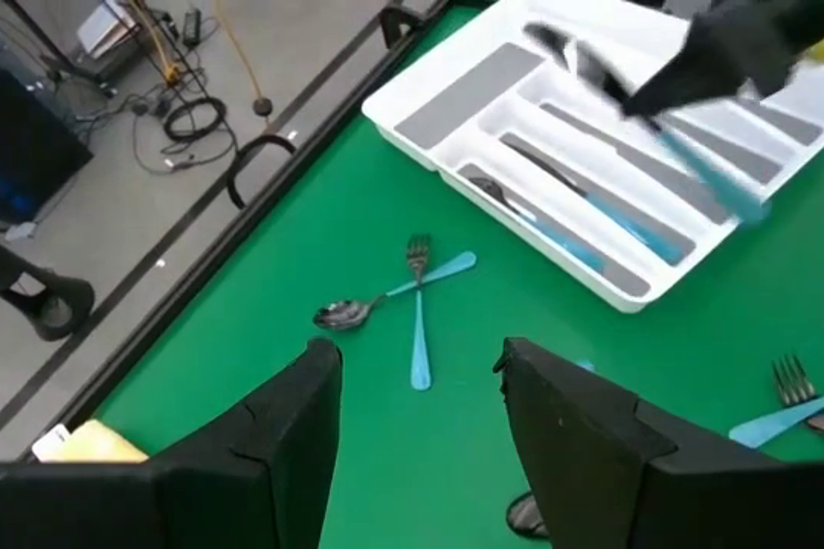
Q: If I put my fingers on the left side of the spoon at <344, 314>, from the camera's view, are they between the spoon at <344, 314> and the fork at <794, 388>?
A: no
Q: Rotate the picture 90 degrees clockwise. Does the spoon at <344, 314> end up above or below the fork at <794, 388>?
A: above
Q: Which of the spoon at <344, 314> or the light-blue handle at <754, 433> would a wiper moving downward from the image's top border reach sooner?
A: the spoon
Q: Would the light-blue handle at <754, 433> be on the left or right hand side of a person facing the camera head-on?
A: left
